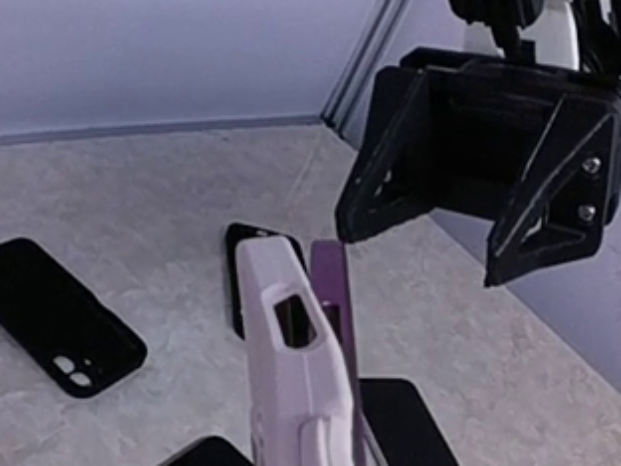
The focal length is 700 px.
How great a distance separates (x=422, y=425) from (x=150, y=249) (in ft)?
0.921

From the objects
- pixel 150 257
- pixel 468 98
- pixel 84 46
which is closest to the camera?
pixel 468 98

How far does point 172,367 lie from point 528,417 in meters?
0.348

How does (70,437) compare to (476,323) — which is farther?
(476,323)

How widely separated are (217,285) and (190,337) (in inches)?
3.04

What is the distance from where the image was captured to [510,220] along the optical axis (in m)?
0.226

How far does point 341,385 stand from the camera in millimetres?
93

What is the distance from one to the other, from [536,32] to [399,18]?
2.420ft

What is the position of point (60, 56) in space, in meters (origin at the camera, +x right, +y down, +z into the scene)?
(-0.253, -0.179, 0.670)

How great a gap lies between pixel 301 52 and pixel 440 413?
530mm

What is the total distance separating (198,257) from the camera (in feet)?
2.073

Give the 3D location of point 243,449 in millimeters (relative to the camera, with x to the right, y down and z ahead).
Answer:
(-47, 152, 478)

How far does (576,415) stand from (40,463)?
0.524m

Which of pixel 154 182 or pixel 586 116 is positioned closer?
pixel 586 116

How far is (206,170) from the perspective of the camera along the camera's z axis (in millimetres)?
762

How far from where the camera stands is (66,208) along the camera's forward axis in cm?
60.8

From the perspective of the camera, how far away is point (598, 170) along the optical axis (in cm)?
25.5

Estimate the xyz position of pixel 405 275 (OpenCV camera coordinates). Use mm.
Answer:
(102, 46, 755)

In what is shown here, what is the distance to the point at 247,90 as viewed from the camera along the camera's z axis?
89.8 cm

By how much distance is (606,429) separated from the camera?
676mm

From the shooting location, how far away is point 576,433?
2.140 ft

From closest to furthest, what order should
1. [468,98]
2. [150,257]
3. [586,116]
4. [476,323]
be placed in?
[586,116]
[468,98]
[150,257]
[476,323]

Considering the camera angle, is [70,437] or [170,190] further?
[170,190]
